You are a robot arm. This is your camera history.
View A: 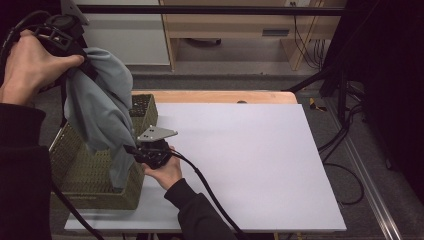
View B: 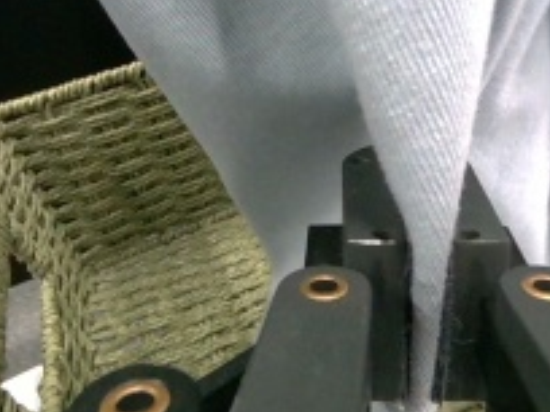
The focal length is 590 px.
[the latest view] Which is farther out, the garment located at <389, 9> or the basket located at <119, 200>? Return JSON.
{"estimate": "basket"}
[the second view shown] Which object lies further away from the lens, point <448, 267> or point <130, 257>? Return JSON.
{"estimate": "point <130, 257>"}
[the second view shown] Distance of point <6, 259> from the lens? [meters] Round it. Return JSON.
{"estimate_m": 0.24}
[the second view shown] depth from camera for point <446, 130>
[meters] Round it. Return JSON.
{"estimate_m": 0.08}
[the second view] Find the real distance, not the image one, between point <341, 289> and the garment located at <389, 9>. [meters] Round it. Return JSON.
{"estimate_m": 0.03}
